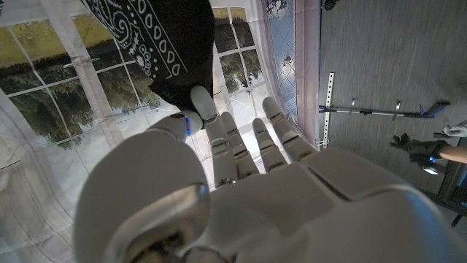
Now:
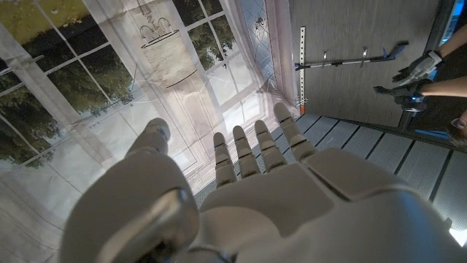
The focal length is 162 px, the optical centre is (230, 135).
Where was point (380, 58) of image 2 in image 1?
[416, 114]
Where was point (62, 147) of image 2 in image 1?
[90, 135]
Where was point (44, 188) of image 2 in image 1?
[65, 168]
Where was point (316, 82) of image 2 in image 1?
[341, 128]
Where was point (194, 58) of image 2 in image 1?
[221, 80]
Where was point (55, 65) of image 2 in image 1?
[105, 67]
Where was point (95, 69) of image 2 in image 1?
[135, 75]
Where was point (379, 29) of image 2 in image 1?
[414, 85]
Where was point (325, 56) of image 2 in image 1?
[353, 103]
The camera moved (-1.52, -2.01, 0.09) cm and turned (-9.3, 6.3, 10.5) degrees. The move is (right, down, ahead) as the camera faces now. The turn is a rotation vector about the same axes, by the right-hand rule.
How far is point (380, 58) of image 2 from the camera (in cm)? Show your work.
Match in image 1: (416, 114)
Lens distortion: small, but non-square pixels can throw off triangulation
Estimated depth ≈ 125.7 cm
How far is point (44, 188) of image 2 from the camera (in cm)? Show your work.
Match in image 1: (65, 168)
Lens distortion: small, but non-square pixels can throw off triangulation
Estimated depth ≈ 40.3 cm
